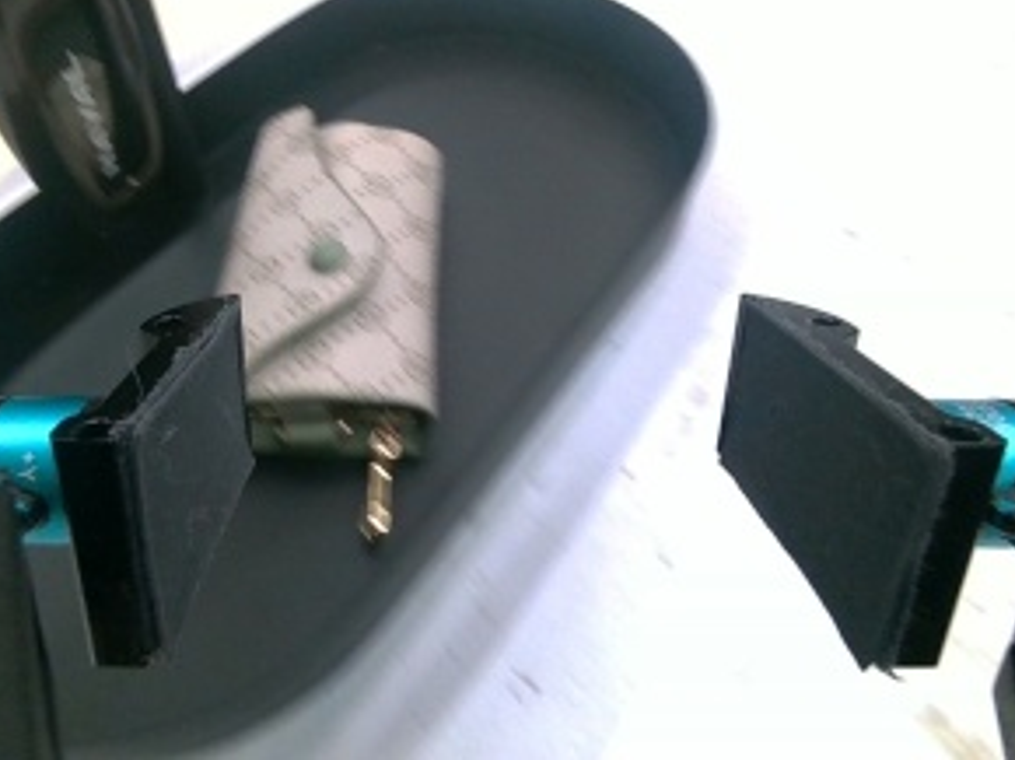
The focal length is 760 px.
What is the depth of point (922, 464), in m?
0.072
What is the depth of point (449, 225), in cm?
25.5
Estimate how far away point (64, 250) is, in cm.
22.5
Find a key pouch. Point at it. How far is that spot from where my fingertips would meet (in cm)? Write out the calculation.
Where the fingertips would meet: pixel (489, 383), depth ≈ 11.2 cm
Key pouch: pixel (330, 264), depth ≈ 19.7 cm
Ahead = object depth − fingertip depth = 19.7 − 11.2 = 8.5 cm
Right of the fingertips ≈ -3.3 cm
Down from the fingertips ≈ -2.6 cm
Total distance = √(ahead² + right² + down²) = √(8.5² + (-3.3)² + (-2.6)²) = 9.5 cm
